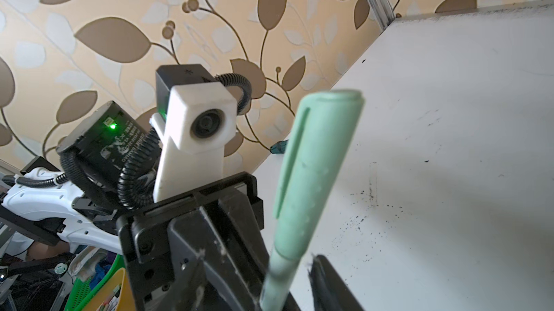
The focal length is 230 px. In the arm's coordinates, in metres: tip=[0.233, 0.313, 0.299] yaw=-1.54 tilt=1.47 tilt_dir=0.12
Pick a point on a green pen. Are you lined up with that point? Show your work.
Green pen: pixel (298, 210)
Going straight down, the gripper lands at: (266, 277)
Offset right in the picture ≈ 0.033 m
Offset up in the picture ≈ -0.002 m
Picture right, in the arm's axes = (cos(yaw), sin(yaw)) = (cos(-1.54), sin(-1.54)) = (0.031, -1.000)
Picture up, in the arm's axes = (-sin(yaw), cos(yaw)) = (1.000, 0.031)
Move = offset right × picture right + offset up × picture up = 0.033 × (0.031, -1.000) + (-0.002) × (1.000, 0.031) = (-0.001, -0.033) m
Goal = tip + move = (0.233, 0.313) + (-0.001, -0.033) = (0.232, 0.280) m
Distance to move = √((-0.001)² + (-0.033)²) = 0.033 m
Lined up (within 0.02 m)? 0.033 ≥ 0.02, so no
